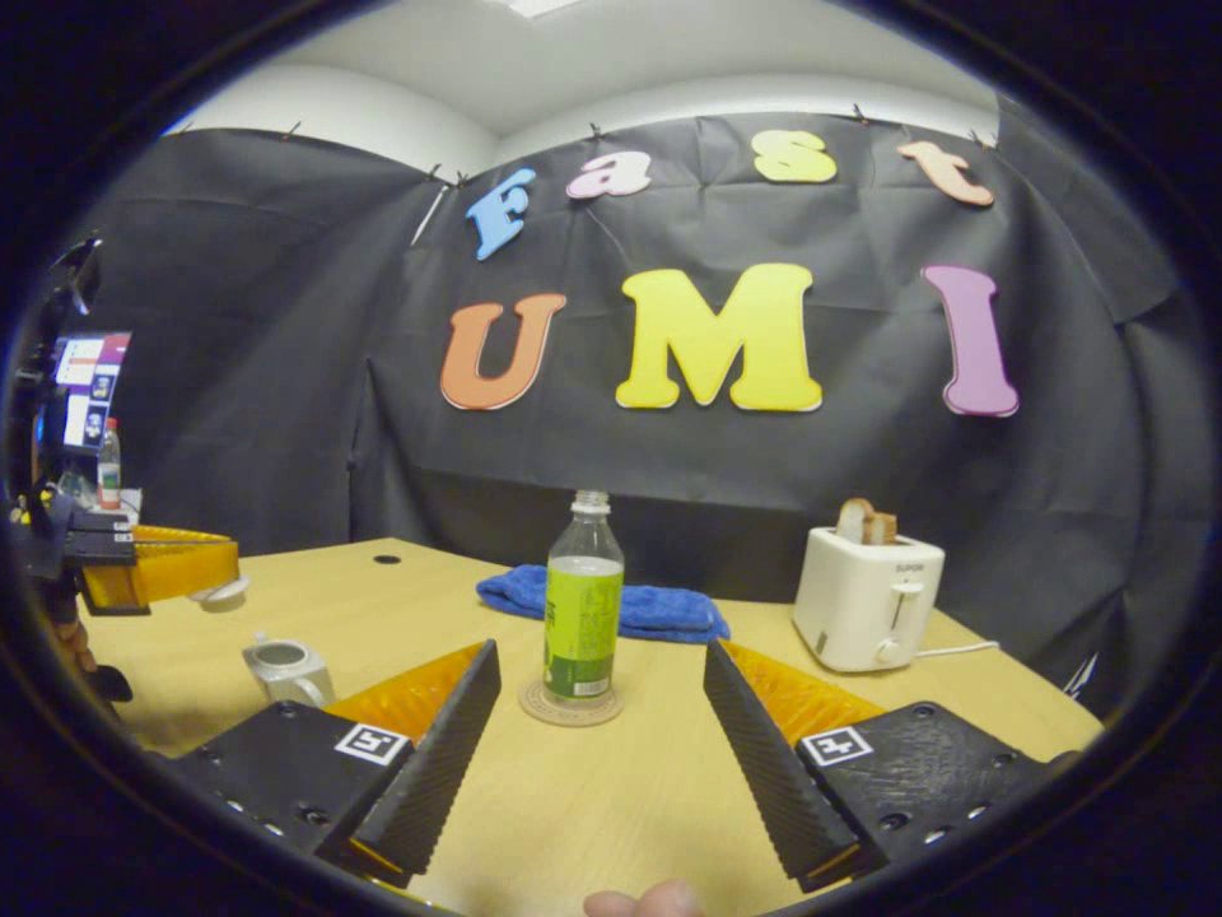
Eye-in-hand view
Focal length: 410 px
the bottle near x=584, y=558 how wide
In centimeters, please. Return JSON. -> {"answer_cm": 5.9}
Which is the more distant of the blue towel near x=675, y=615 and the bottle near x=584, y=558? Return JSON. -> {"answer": "blue towel"}
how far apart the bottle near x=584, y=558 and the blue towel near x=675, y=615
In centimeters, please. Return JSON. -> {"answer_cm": 27.5}
